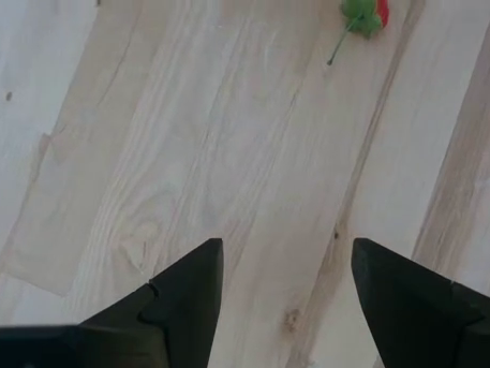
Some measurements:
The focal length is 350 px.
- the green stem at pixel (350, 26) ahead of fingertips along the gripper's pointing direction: 0.130 m
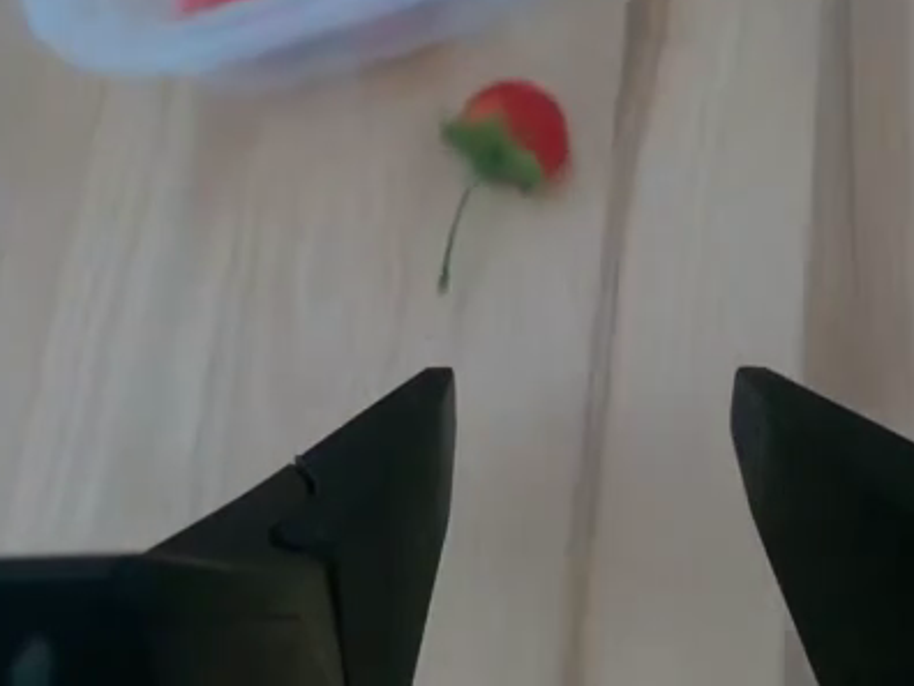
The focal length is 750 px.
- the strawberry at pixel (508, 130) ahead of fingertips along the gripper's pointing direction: 0.070 m
